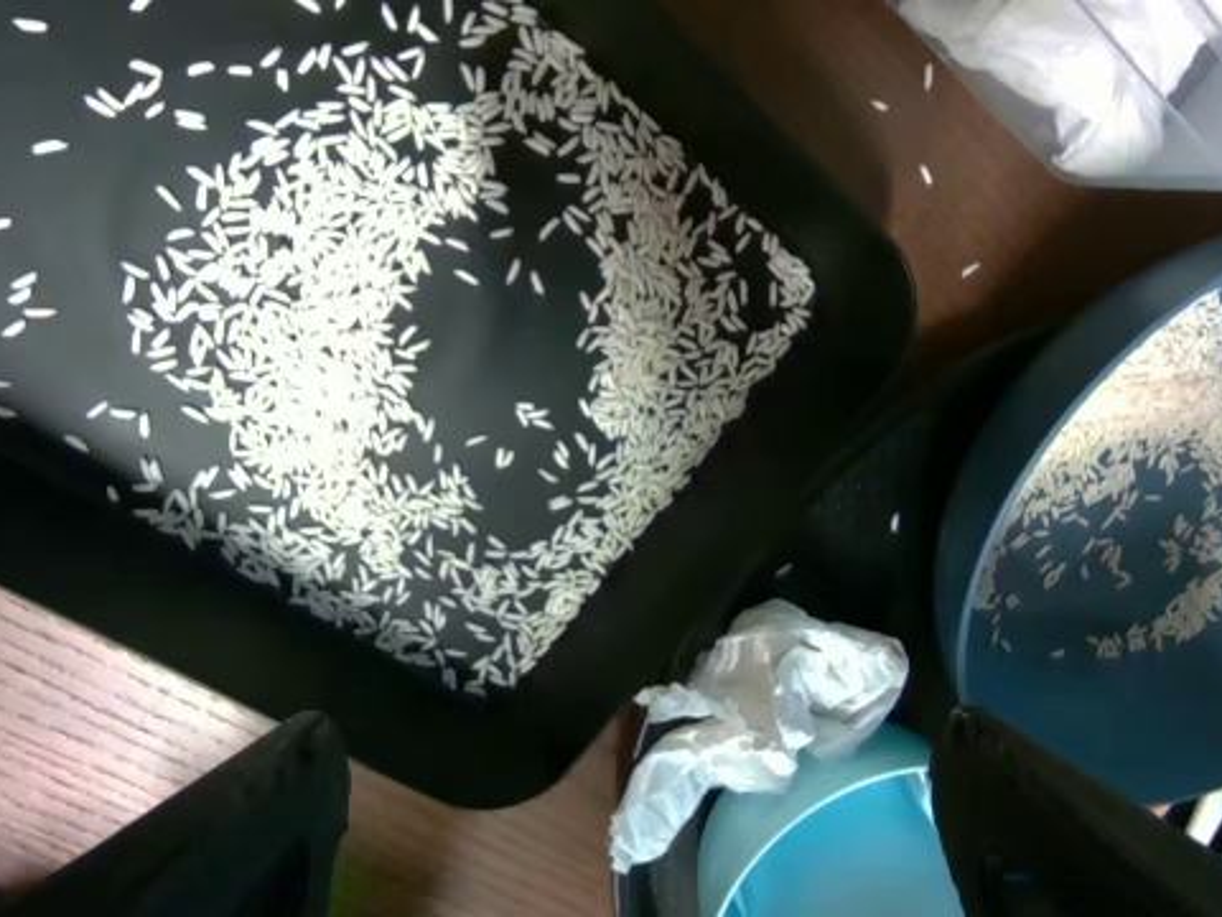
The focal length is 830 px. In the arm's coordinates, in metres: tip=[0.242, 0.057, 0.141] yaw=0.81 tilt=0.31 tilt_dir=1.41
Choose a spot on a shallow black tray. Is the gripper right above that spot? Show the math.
Shallow black tray: at (11, 518)
Where the gripper would land: (506, 438)
Gap right in the picture ≈ -0.120 m
Gap up in the picture ≈ -0.010 m
Picture right, in the arm's axes = (cos(yaw), sin(yaw)) = (cos(0.81), sin(0.81)) = (0.689, 0.724)
Picture up, in the arm's axes = (-sin(yaw), cos(yaw)) = (-0.724, 0.689)
Move = gap right * picture right + gap up * picture up = -0.120 * (0.689, 0.724) + (-0.010) * (-0.724, 0.689) = (-0.075, -0.094) m
Target = tip + move = (0.242, 0.057) + (-0.075, -0.094) = (0.167, -0.037) m
Length of the move = sqrt((-0.075)^2 + (-0.094)^2) = 0.120 m
Lined up (within 0.02 m)? 0.120 >= 0.02, so no
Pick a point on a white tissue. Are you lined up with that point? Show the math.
White tissue: at (793, 689)
Where the gripper would land: (506, 438)
Gap right in the picture ≈ 0.076 m
Gap up in the picture ≈ -0.071 m
Picture right, in the arm's axes = (cos(yaw), sin(yaw)) = (cos(0.81), sin(0.81)) = (0.689, 0.724)
Picture up, in the arm's axes = (-sin(yaw), cos(yaw)) = (-0.724, 0.689)
Move = gap right * picture right + gap up * picture up = 0.076 * (0.689, 0.724) + (-0.071) * (-0.724, 0.689) = (0.104, 0.006) m
Target = tip + move = (0.242, 0.057) + (0.104, 0.006) = (0.346, 0.063) m
Length of the move = sqrt(0.104^2 + 0.006^2) = 0.104 m
Lined up (within 0.02 m)? 0.104 >= 0.02, so no
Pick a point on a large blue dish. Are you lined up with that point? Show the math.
Large blue dish: at (1177, 722)
Where the gripper would land: (506, 438)
Gap right in the picture ≈ 0.236 m
Gap up in the picture ≈ -0.114 m
Picture right, in the arm's axes = (cos(yaw), sin(yaw)) = (cos(0.81), sin(0.81)) = (0.689, 0.724)
Picture up, in the arm's axes = (-sin(yaw), cos(yaw)) = (-0.724, 0.689)
Move = gap right * picture right + gap up * picture up = 0.236 * (0.689, 0.724) + (-0.114) * (-0.724, 0.689) = (0.245, 0.092) m
Target = tip + move = (0.242, 0.057) + (0.245, 0.092) = (0.487, 0.149) m
Length of the move = sqrt(0.245^2 + 0.092^2) = 0.262 m
Lined up (within 0.02 m)? 0.262 >= 0.02, so no
